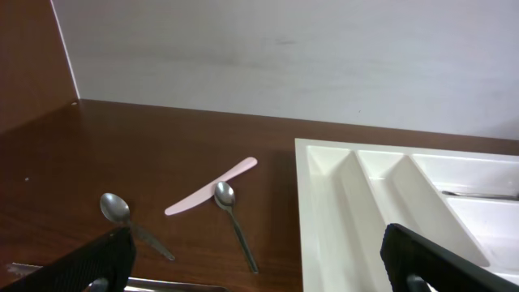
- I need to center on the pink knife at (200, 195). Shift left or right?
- Left.
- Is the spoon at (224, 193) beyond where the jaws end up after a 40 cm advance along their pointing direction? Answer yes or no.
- No.
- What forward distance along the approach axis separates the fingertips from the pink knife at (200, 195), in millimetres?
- About 229 mm.
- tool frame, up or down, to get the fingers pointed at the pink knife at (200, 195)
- Down.
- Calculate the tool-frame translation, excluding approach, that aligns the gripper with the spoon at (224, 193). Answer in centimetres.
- Left by 5 cm / down by 14 cm.
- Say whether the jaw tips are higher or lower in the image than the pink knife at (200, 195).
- Lower.
